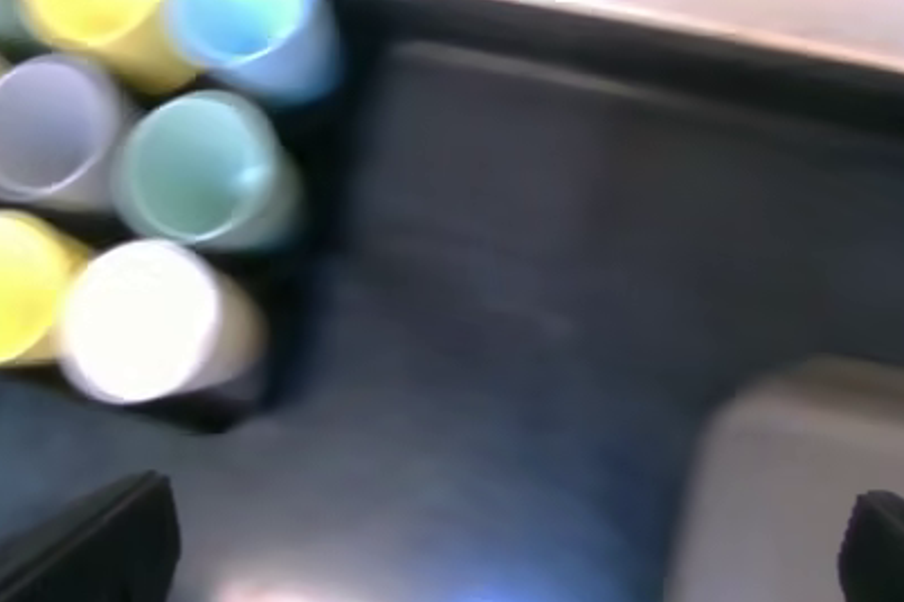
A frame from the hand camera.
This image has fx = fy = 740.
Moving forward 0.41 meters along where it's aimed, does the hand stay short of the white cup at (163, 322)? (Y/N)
N
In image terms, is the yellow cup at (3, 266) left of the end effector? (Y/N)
Y
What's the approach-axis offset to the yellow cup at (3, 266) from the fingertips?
0.238 meters
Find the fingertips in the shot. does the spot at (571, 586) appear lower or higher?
lower
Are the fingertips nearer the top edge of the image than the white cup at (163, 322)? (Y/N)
N
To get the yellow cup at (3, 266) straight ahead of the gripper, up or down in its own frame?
down
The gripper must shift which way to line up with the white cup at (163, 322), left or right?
left
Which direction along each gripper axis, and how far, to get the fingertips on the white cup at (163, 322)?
left: 0.168 meters / down: 0.109 meters / forward: 0.212 meters
